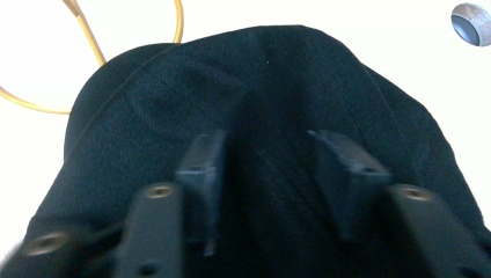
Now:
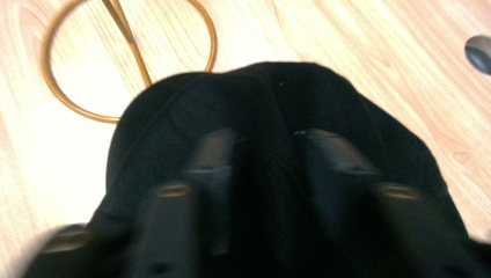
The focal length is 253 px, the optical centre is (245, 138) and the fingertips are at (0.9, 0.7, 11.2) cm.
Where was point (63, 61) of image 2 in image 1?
out of view
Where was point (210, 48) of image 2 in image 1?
[176, 16]
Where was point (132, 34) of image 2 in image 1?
[79, 4]
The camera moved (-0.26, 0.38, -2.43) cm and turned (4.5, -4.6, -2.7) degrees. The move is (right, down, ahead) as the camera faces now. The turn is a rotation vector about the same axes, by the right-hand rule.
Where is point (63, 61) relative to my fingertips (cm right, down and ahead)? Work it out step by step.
In image 1: out of view, so can't triangulate
Depth by eye ≈ 22.8 cm
Right of the camera ≈ -16.6 cm
Down from the camera ≈ -7.0 cm
From the fingertips = (right, down, depth) - fingertips = (-16.6, -7.0, 22.8) - (0.9, 0.7, 11.2) = (-17.5, -7.7, 11.6) cm
If I closed now, would that point be between the fingertips? no
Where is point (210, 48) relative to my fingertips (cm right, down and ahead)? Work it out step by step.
In image 1: (176, 16)
Lens distortion: small
With the camera's turn undone = (176, 16) rotated by (-4.5, 4.6, 2.7) degrees = (204, 39)
Shift in y = 39 - 48 = -9 px, too small to triangulate
Depth by eye ≈ 24.3 cm
Right of the camera ≈ -3.4 cm
Down from the camera ≈ -8.8 cm
From the fingertips = (right, down, depth) - fingertips = (-3.4, -8.8, 24.3) - (0.9, 0.7, 11.2) = (-4.3, -9.5, 13.1) cm
If I closed now, would that point be between the fingertips? no
